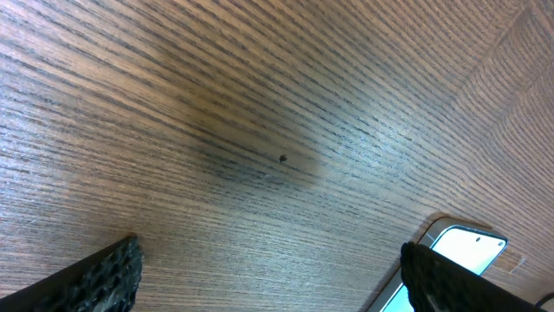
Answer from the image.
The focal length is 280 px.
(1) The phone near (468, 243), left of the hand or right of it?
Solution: Right.
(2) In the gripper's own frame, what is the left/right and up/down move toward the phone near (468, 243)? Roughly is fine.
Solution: 11 centimetres to the right and 4 centimetres down.
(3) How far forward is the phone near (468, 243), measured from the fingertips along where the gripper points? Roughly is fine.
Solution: 5 centimetres.
